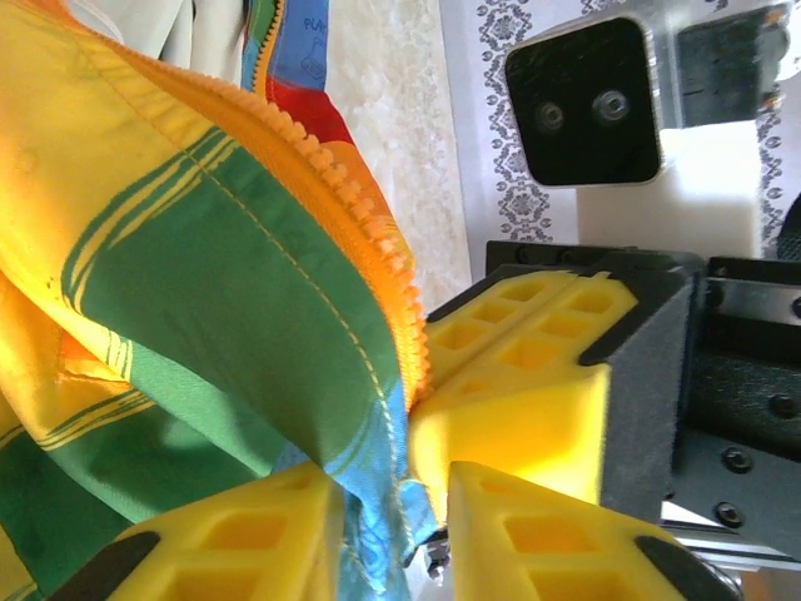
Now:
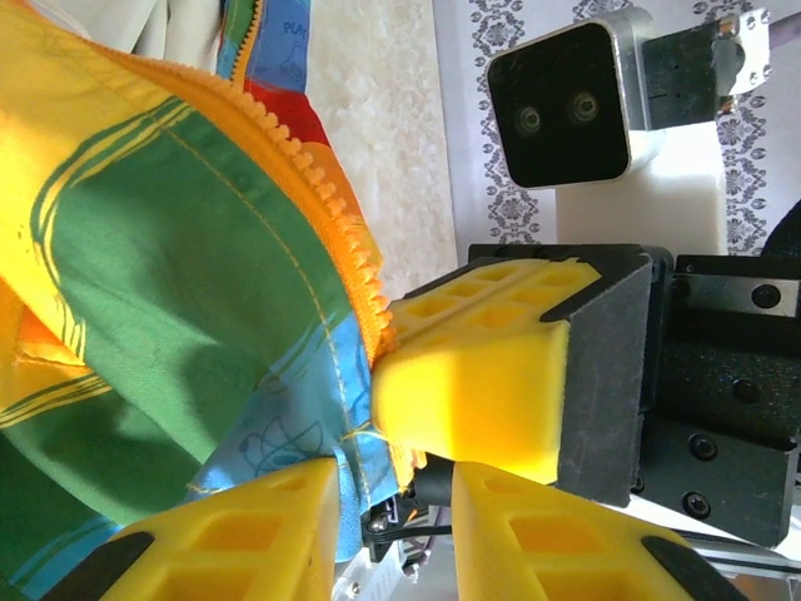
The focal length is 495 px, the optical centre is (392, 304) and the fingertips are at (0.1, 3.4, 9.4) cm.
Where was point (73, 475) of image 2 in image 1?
[123, 496]
